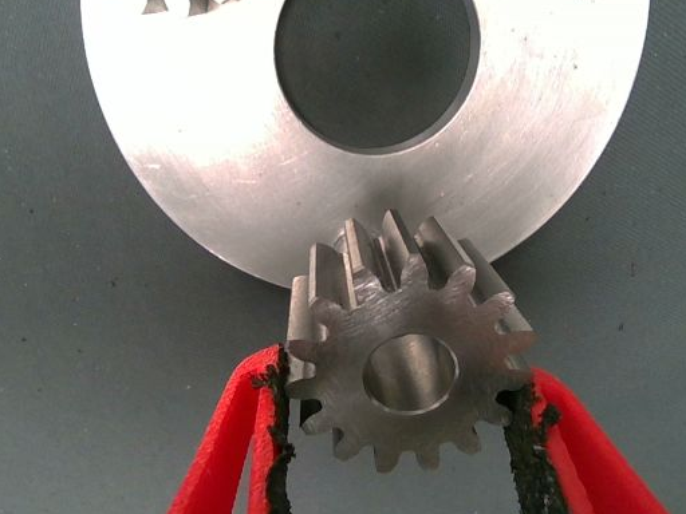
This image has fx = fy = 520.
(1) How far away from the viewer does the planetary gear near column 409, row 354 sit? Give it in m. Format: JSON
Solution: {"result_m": 0.093}
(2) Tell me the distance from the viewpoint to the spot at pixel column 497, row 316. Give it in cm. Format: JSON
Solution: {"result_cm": 8.2}
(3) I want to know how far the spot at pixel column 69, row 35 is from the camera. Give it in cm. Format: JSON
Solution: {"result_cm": 12.2}
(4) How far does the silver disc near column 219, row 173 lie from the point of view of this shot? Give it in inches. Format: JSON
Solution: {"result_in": 5.3}
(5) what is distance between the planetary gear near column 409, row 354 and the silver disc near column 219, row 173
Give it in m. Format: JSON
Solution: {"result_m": 0.071}
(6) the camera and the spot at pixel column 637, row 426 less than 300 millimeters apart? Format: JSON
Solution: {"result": true}
